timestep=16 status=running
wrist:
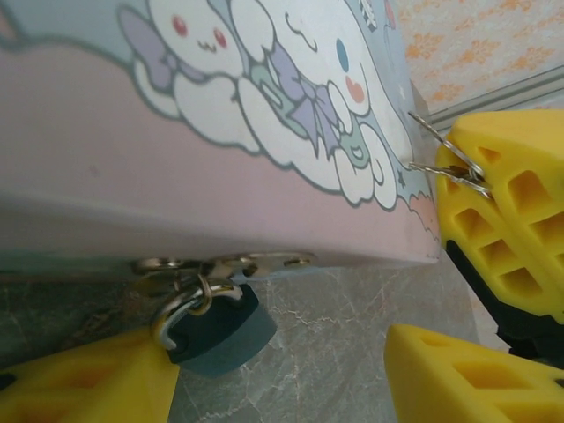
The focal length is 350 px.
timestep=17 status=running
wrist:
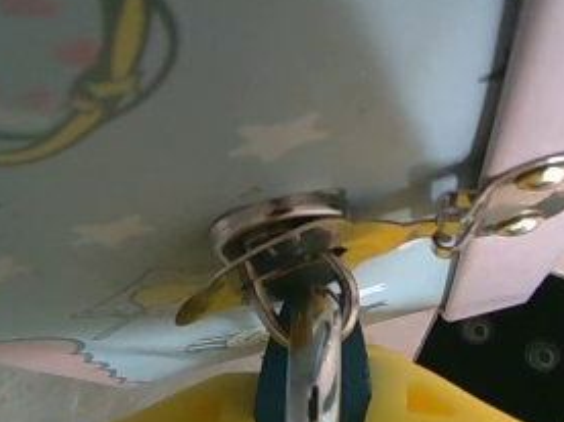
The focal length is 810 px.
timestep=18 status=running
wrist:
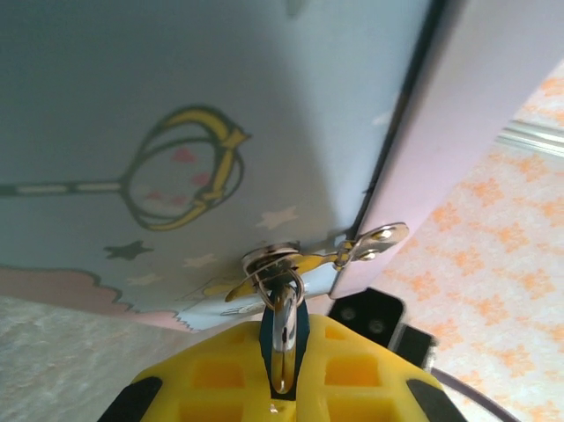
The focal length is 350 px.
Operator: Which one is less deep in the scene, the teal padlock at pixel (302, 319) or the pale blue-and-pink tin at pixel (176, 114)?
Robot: Should be the pale blue-and-pink tin.
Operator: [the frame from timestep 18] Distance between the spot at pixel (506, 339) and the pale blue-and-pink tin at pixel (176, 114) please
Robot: Around 75.9 centimeters, point to point.
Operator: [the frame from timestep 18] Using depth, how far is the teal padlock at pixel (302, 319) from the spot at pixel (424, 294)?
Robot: 65.1 centimeters
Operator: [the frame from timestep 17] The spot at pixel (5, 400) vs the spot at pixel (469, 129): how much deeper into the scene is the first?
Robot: 18.1 centimeters.
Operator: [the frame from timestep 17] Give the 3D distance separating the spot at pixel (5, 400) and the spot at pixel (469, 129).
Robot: About 21.9 centimeters, straight-line.
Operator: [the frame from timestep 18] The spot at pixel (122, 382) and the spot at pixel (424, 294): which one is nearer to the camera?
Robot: The spot at pixel (122, 382) is closest.
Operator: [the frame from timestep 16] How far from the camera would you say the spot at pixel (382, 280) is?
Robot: Roughly 26.3 centimeters.
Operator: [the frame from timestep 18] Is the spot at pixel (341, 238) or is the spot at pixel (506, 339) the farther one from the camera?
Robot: The spot at pixel (506, 339) lies farther out.
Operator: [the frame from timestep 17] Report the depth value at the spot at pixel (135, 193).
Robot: 7.1 centimeters or so.
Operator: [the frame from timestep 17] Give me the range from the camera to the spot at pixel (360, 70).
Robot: Close to 6.2 centimeters.
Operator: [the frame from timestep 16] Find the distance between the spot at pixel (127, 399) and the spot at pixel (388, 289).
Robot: Approximately 23.5 centimeters.
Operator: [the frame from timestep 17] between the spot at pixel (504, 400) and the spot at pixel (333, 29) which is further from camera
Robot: the spot at pixel (504, 400)
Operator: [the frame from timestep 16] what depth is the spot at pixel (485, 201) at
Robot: Estimated at 10.8 centimeters.
